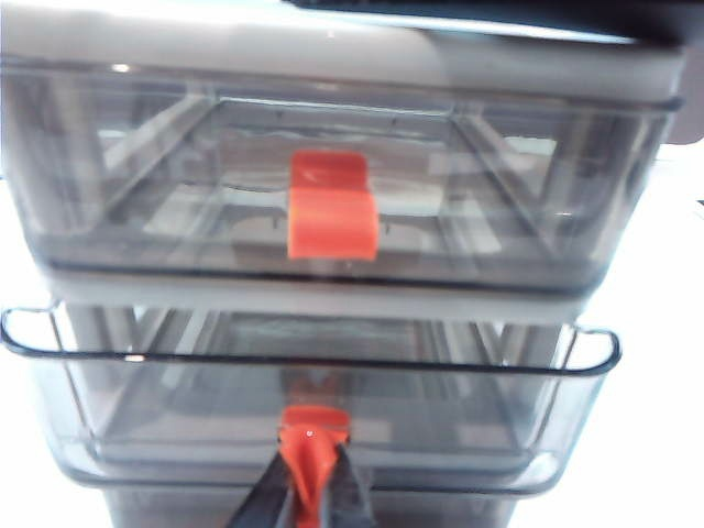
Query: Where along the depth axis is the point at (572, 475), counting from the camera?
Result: Approximately 19.6 cm
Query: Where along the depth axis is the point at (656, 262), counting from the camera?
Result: Approximately 36.5 cm
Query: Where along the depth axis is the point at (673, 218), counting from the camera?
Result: Approximately 44.4 cm
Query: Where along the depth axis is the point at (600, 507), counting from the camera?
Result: Approximately 18.4 cm
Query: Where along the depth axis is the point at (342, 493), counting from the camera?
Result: Approximately 8.2 cm
